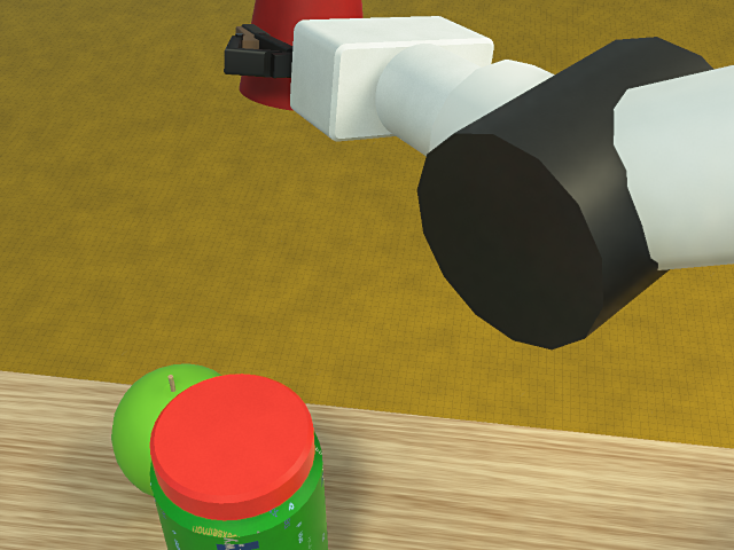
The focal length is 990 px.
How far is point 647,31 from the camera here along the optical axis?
263.5 cm

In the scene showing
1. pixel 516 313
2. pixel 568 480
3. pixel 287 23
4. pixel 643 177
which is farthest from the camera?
pixel 287 23

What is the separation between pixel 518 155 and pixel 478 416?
1329 millimetres

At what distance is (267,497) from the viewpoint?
36.6 cm

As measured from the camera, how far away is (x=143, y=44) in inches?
102.75

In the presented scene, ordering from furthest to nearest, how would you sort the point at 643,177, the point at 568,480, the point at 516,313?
the point at 568,480 → the point at 516,313 → the point at 643,177

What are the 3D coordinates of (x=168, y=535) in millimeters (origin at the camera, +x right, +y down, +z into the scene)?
(-79, 104, 394)

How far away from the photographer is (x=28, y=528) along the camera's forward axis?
0.52 metres

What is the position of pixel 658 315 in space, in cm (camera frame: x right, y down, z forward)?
(54.4, 7.6, 184.1)

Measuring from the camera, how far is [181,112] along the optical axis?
93.08 inches

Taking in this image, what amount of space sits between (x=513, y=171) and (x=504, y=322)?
0.08 m

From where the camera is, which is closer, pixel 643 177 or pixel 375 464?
pixel 643 177

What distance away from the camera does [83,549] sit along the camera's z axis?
50.6 cm

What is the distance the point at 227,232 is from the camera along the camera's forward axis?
2.03 metres

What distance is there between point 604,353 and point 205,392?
1.46 metres

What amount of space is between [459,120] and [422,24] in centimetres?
14.3

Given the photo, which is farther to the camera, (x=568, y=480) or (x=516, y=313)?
(x=568, y=480)

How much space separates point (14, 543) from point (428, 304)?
4.578 feet

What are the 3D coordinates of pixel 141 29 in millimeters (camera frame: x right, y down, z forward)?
(-609, -665, 2670)

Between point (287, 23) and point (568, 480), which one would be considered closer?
point (568, 480)

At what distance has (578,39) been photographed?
102.62 inches

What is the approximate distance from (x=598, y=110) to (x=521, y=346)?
1.42 meters

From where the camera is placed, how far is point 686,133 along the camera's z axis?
1.191 feet
